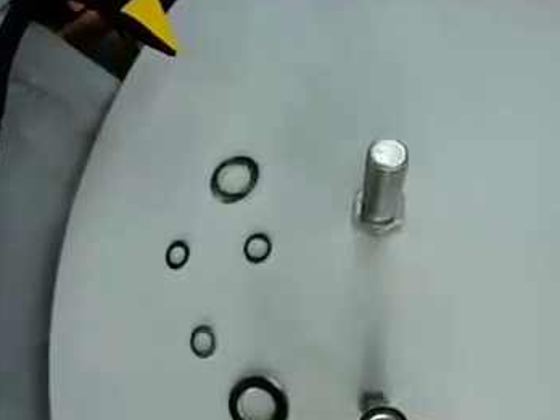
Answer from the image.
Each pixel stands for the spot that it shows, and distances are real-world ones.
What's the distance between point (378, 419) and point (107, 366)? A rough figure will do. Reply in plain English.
The segment joining point (378, 419) and point (107, 366) has a length of 19 centimeters.

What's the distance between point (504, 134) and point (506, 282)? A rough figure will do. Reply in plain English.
The segment joining point (504, 134) and point (506, 282) has a length of 11 centimeters.

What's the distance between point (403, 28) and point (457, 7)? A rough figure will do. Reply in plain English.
The segment joining point (403, 28) and point (457, 7) has a length of 8 centimeters.

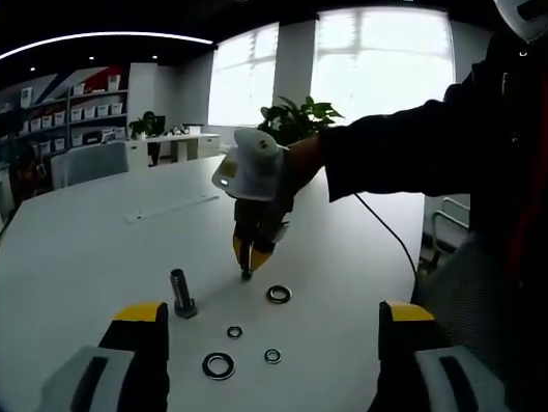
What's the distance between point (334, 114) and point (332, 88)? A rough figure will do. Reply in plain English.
The segment joining point (334, 114) and point (332, 88) has a length of 196 centimeters.

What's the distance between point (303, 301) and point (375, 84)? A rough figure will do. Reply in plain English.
The segment joining point (303, 301) and point (375, 84) has a length of 258 centimeters.

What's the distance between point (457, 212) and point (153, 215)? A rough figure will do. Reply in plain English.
The segment joining point (457, 212) and point (153, 215) has a length of 204 centimeters.

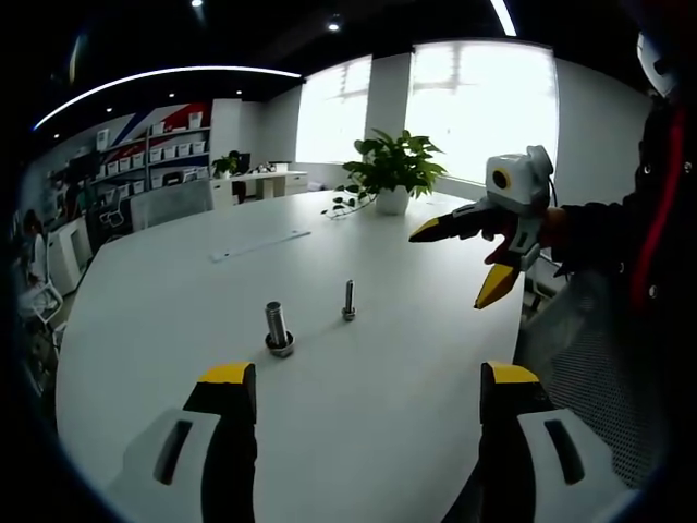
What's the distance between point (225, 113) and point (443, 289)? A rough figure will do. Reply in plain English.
The segment joining point (225, 113) and point (443, 289) has a length of 571 centimeters.

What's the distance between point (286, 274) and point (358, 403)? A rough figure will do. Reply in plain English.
The segment joining point (286, 274) and point (358, 403) has a length of 30 centimeters.

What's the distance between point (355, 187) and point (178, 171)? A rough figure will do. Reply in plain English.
The segment joining point (355, 187) and point (178, 171) has a length of 447 centimeters.

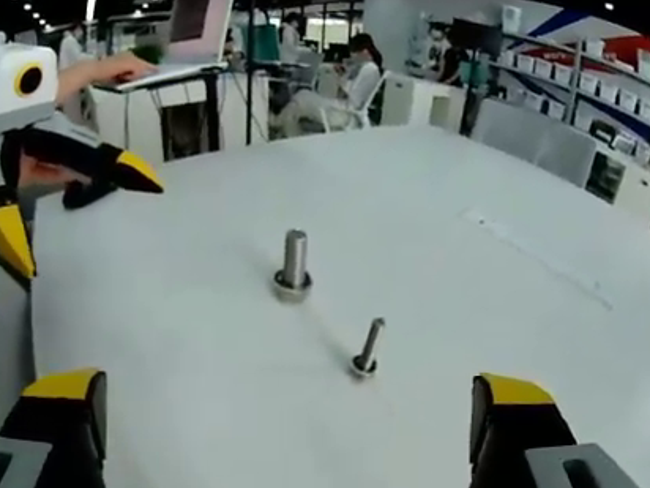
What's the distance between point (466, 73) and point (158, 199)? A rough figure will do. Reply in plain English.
The segment joining point (466, 73) and point (158, 199) has a length of 390 centimeters.

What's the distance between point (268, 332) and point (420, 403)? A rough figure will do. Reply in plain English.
The segment joining point (268, 332) and point (420, 403) has a length of 14 centimeters.

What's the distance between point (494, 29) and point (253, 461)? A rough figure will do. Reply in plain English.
The segment joining point (494, 29) and point (253, 461) has a length of 421 centimeters.

